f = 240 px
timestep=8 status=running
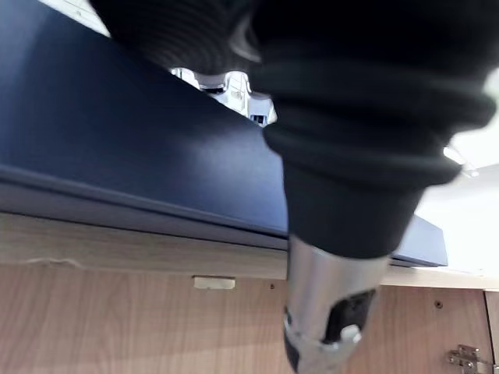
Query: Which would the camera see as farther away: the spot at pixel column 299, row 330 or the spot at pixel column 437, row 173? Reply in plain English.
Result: Farther: the spot at pixel column 299, row 330
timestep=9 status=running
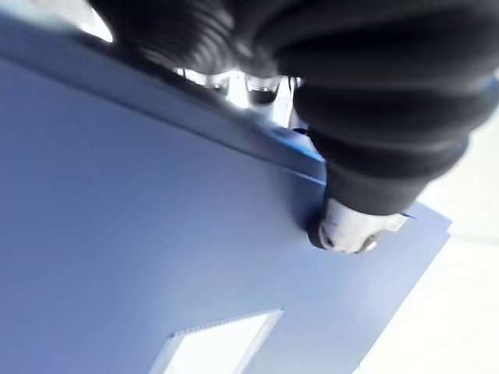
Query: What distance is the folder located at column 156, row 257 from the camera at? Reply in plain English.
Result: 2.9 inches from the camera.
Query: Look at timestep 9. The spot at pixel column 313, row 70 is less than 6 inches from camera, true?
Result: Yep
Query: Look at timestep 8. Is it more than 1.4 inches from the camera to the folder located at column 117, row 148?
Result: Yep
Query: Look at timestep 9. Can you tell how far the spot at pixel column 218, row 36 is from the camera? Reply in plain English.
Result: Its depth is about 2.4 inches.
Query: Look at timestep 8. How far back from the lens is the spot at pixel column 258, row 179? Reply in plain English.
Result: 3.4 inches or so.
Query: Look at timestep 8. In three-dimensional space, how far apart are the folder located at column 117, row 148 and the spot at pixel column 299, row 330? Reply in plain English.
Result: Around 3.3 inches, point to point.
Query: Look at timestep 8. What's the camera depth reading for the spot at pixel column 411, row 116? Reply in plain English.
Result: Roughly 1.9 inches.
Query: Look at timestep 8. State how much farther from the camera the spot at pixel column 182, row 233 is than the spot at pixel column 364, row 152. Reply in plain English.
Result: Approximately 1.5 inches.
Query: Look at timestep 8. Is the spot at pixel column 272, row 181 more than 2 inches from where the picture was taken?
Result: Yep
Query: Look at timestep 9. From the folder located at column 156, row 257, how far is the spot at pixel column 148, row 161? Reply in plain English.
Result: Somewhere around 1.2 inches.
